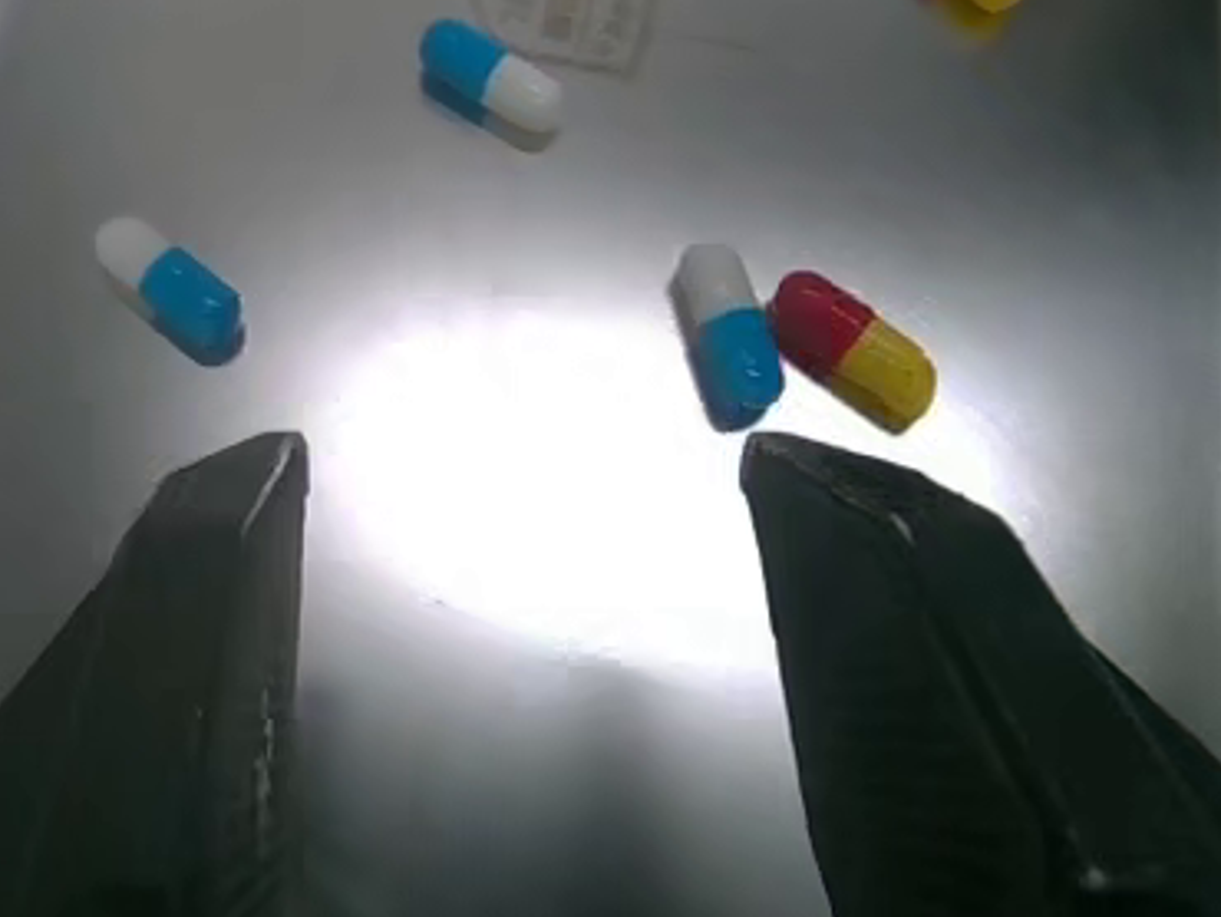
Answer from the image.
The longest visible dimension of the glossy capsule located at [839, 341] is 2.0 centimetres.
